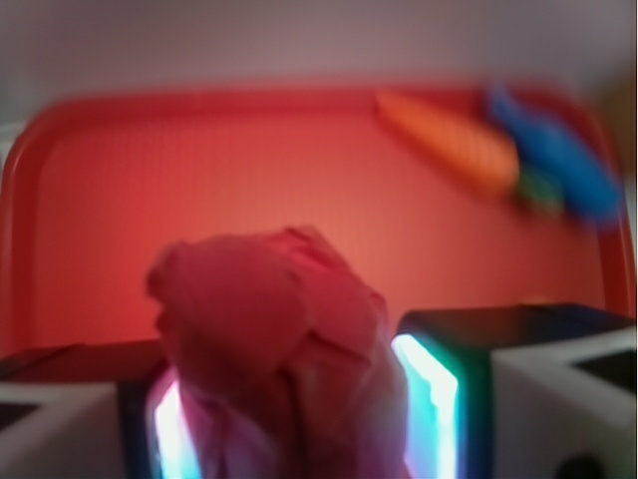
how far away is the surface at column 36, row 160 from the camera in this shot
Use mm. Reply in plain English. -> The surface at column 36, row 160 is at a depth of 212 mm.
The surface at column 584, row 104 and the surface at column 83, row 126: distance? Use mm. Reply in plain English. -> The Euclidean distance from the surface at column 584, row 104 to the surface at column 83, row 126 measures 347 mm.
In this picture, how far from the camera is the surface at column 331, row 139? Use mm. Reply in plain English. -> The z-distance from the camera to the surface at column 331, row 139 is 217 mm.
Can you tell how far the surface at column 584, row 104 is from the camera? Use mm. Reply in plain English. -> The distance from the camera to the surface at column 584, row 104 is 207 mm.
Estimate the distance from the camera to the surface at column 83, row 126. Use mm. Reply in plain English. -> The camera is separated from the surface at column 83, row 126 by 216 mm.
How far is the surface at column 331, row 139 to the surface at column 458, row 195? Use mm. Reply in plain English. -> Measured in 3D, the distance from the surface at column 331, row 139 to the surface at column 458, row 195 is 91 mm.
Roughly how far is the surface at column 186, row 120 from the surface at column 36, row 160 in the actual scene? Use mm. Reply in plain English. -> Going straight from the surface at column 186, row 120 to the surface at column 36, row 160 covers 109 mm.
Give the depth of the surface at column 400, row 238 relative to the camera. Use mm. Reply in plain English. -> In camera coordinates, the surface at column 400, row 238 has a depth of 210 mm.
